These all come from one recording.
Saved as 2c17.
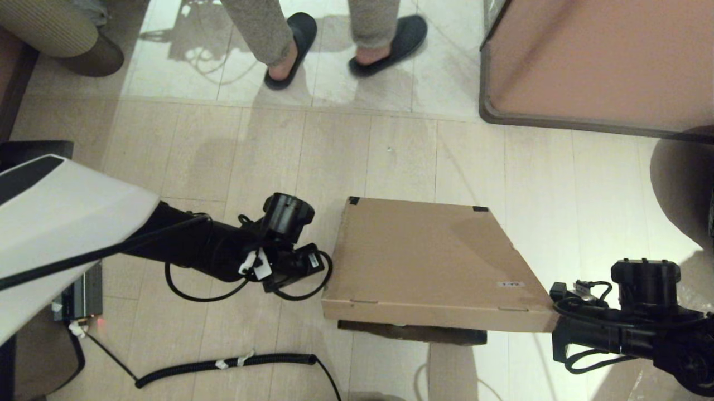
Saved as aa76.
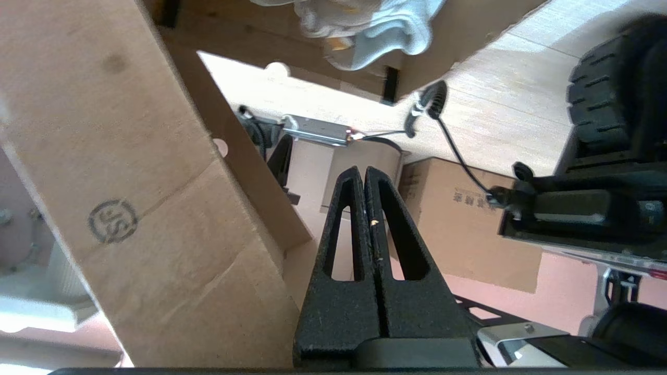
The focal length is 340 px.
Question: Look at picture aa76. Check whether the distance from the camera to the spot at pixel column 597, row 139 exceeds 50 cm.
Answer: no

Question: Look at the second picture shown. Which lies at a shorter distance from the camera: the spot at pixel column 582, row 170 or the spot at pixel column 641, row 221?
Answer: The spot at pixel column 641, row 221, I think.

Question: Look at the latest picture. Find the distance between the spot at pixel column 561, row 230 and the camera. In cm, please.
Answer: That's 34.6 cm.

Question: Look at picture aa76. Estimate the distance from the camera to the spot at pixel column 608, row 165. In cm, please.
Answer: The spot at pixel column 608, row 165 sits about 31.9 cm away.

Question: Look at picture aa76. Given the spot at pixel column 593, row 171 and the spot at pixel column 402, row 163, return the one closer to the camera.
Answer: The spot at pixel column 593, row 171 sits closer.

